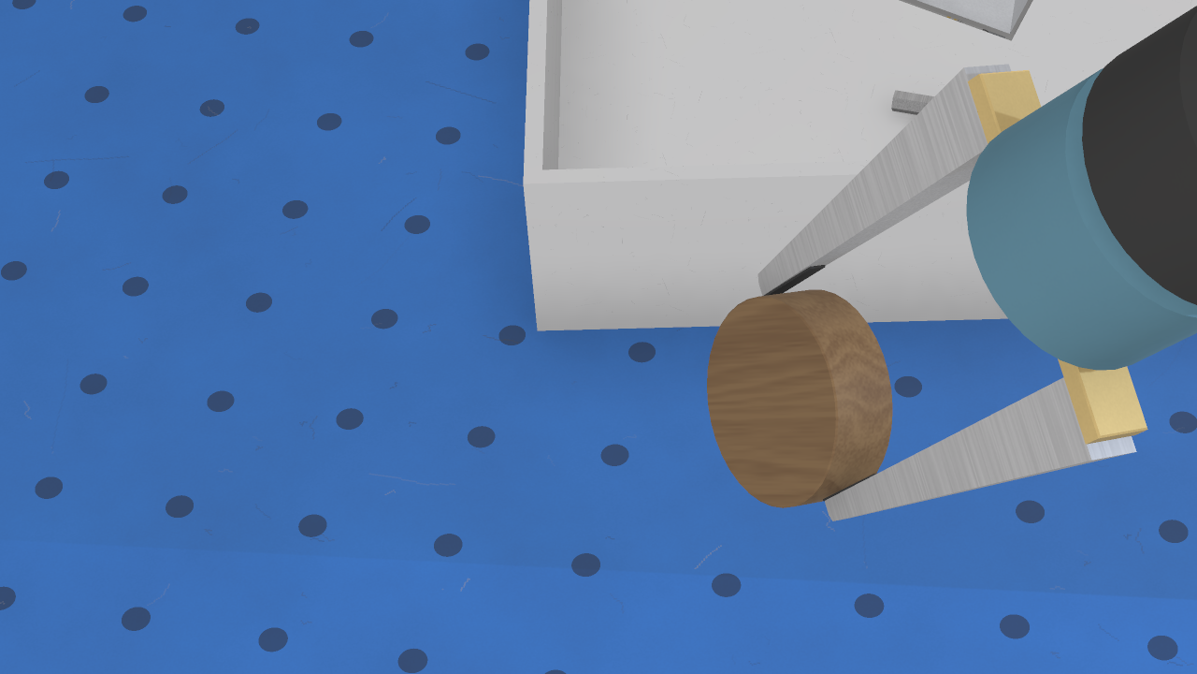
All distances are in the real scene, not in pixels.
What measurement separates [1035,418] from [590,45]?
15.92 inches

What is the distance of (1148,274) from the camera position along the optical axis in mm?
641

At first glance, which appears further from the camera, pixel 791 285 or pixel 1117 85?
pixel 791 285

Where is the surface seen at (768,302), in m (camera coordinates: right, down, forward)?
(0.049, -0.010, 0.789)

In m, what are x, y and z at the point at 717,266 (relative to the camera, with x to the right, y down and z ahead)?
(0.041, -0.025, 0.950)

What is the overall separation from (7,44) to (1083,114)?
1.847ft

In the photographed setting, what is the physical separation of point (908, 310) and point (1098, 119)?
32.8cm

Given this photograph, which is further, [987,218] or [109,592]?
[109,592]

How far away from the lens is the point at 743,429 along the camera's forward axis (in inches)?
31.73

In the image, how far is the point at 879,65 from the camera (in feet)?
3.457

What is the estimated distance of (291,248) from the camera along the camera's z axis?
1009mm

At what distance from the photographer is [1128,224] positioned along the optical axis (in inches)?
25.00

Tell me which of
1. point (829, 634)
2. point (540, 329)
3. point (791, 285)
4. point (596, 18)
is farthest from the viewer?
point (596, 18)

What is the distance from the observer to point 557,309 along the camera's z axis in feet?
3.174

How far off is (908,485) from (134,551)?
29.4 cm

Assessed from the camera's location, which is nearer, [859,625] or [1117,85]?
[1117,85]

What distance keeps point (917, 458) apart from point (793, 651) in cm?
14.9

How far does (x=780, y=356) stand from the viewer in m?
0.787

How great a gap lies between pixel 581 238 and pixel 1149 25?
0.873 ft

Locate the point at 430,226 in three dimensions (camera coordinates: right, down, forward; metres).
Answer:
(-0.062, -0.041, 1.013)

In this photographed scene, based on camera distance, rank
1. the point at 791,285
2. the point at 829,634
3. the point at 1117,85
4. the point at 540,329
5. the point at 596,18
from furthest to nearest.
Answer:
the point at 596,18, the point at 540,329, the point at 829,634, the point at 791,285, the point at 1117,85

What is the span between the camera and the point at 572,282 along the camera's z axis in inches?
37.67

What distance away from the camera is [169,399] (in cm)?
96.3
